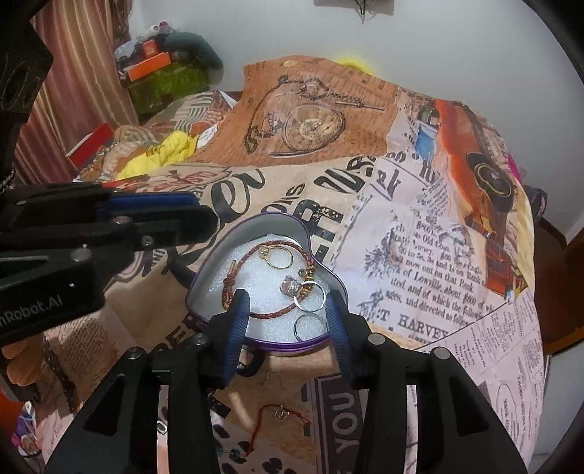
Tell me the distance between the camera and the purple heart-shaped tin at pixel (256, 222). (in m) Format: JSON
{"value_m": 0.169}
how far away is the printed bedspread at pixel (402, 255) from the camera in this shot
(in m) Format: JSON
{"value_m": 0.175}
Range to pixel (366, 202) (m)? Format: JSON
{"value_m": 0.195}
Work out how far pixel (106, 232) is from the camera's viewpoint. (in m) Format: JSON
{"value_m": 0.061}
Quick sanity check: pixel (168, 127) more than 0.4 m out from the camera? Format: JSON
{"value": true}
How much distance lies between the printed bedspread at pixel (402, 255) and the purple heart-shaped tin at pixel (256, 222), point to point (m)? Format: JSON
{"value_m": 0.125}
